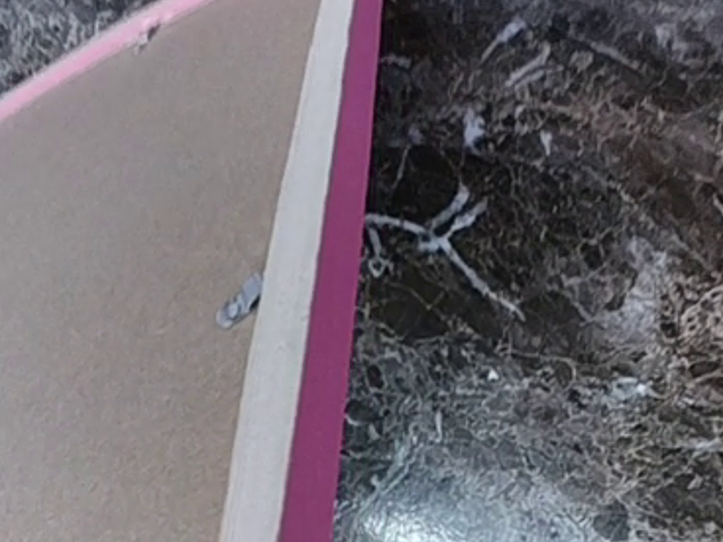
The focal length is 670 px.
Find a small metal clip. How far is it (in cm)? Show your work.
Location: (238, 307)
Opposite edges: (221, 327), (262, 282)
Size in pixels = sqrt((262 - 221)^2 + (327 - 282)^2) = 61 px
True size: about 1.6 cm
Depth = focal length * true size / size in pixels = 670 * 1.6 / 61 = 17.6 cm
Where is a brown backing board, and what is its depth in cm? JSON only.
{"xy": [2, 448], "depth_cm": 19.7}
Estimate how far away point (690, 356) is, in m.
0.229
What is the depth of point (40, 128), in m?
0.299
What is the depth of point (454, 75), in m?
0.262
